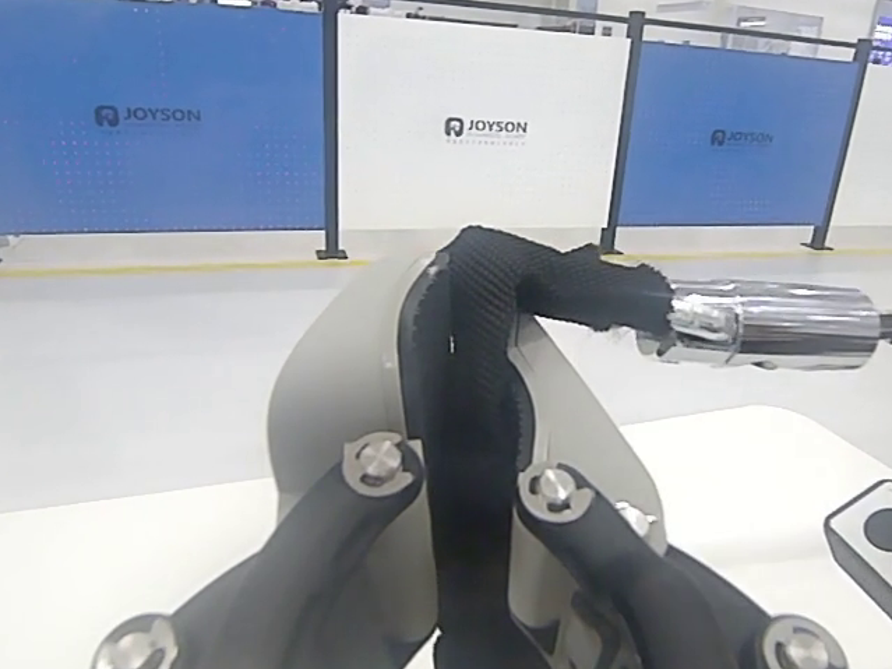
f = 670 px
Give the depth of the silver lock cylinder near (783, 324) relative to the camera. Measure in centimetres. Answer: ~14.3 centimetres
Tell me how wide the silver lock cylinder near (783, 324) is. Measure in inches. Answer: ~0.7 inches
